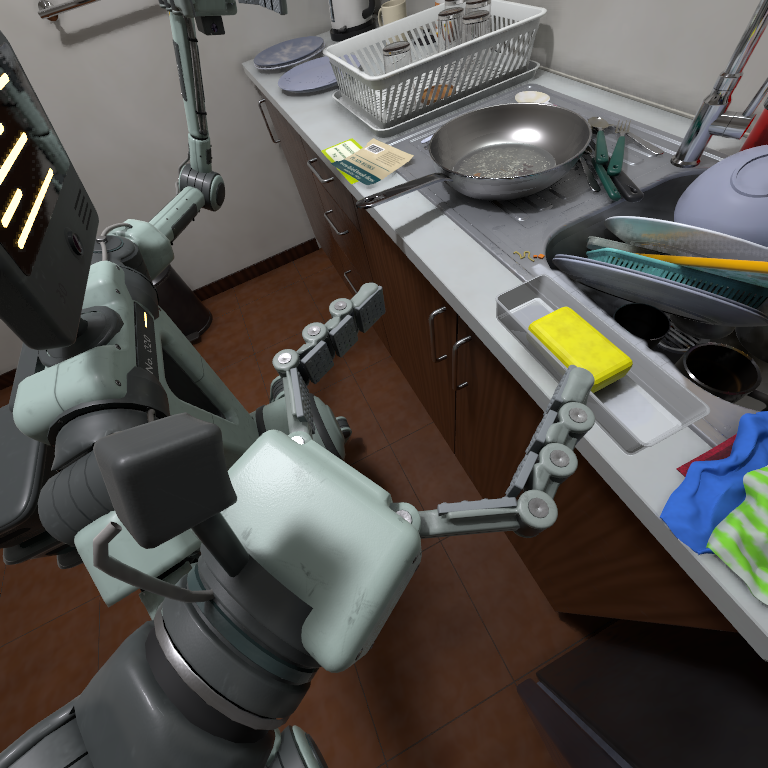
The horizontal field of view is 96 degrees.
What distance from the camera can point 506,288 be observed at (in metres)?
0.49

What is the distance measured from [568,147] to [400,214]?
32.4 cm

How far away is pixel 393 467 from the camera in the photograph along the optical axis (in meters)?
1.29

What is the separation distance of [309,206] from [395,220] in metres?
1.22

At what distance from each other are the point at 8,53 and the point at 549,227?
66.0 cm

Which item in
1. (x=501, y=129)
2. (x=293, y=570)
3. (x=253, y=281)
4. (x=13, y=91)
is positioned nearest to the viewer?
(x=293, y=570)

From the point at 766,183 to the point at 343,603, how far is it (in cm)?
72.7

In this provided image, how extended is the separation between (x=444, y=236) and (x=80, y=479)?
57.7cm

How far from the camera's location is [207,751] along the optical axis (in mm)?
98

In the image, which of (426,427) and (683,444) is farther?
(426,427)

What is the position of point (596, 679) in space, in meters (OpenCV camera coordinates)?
(0.411, 0.572, 0.660)

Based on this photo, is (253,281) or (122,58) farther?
(253,281)

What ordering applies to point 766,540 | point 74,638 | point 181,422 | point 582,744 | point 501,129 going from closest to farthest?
point 181,422 < point 766,540 < point 582,744 < point 501,129 < point 74,638

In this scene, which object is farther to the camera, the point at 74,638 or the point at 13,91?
the point at 74,638

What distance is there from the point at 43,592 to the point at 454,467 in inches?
62.33

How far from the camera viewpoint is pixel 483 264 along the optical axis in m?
0.53

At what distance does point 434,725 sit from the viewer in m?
0.90

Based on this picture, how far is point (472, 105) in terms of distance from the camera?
821 mm

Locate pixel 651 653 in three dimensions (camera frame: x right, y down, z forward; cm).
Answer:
(49.9, 50.3, 63.6)

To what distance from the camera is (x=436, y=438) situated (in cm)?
132.0

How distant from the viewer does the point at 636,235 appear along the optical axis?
49.0 cm

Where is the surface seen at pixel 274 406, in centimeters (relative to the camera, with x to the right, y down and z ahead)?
(-27.0, 5.5, 84.0)

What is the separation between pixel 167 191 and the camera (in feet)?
5.15
